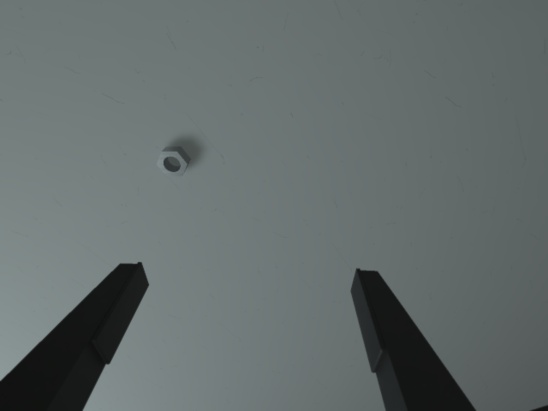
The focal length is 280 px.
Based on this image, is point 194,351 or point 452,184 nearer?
point 452,184

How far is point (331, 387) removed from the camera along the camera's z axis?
0.52 metres

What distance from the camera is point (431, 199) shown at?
1.001ft

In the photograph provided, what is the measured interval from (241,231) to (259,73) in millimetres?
171

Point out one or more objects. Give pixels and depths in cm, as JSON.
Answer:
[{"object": "nut", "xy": [169, 166], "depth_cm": 27.6}]

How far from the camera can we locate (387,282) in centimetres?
37.3

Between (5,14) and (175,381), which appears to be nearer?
(5,14)

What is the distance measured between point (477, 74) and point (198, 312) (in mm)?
424

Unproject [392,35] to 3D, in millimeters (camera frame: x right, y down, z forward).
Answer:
(95, -137, 224)

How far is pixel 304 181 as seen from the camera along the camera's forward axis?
29.3 centimetres

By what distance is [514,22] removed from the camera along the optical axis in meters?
0.22

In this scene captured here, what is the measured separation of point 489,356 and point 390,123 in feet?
1.53

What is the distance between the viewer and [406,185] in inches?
11.65

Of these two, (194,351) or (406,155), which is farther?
(194,351)

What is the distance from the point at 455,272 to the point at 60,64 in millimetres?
483

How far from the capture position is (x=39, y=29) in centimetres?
22.0

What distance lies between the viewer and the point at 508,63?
0.23m

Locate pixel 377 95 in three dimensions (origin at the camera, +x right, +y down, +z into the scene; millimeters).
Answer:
(92, -98, 248)
